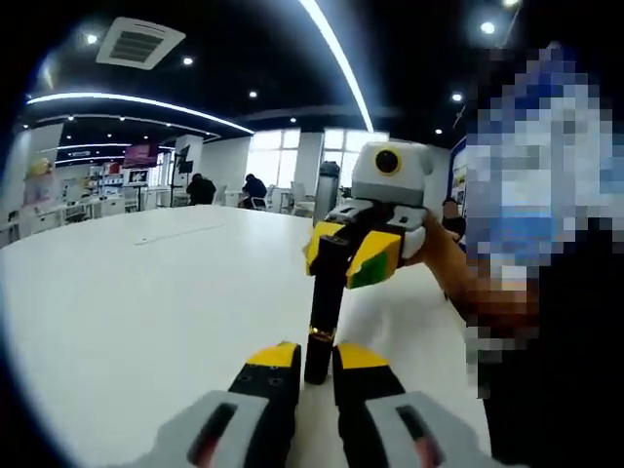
Query: Give the depth of the point at x=250, y=321 relative to the camera. Give it in m. Round it. Number only.
Result: 0.2
Query: How far away from the viewer does the lipstick located at x=322, y=312 sit? Give it in m. Round it. Number only.
Result: 0.1
Query: Which sits in front relative to the camera, the point at x=339, y=359 or the point at x=301, y=177?
Result: point at x=339, y=359
Query: The point at x=348, y=166 is less than 3.5 m from camera, true? Yes or no?
Result: no
Query: Can you measure the lipstick located at x=322, y=312 to the point at x=168, y=131? Give it in m. Round it. Number only.
Result: 6.7
Query: Depth-wise, how much farther is the point at x=168, y=131 than the point at x=141, y=270? Give it in m. Round it. Number only.
Result: 3.9
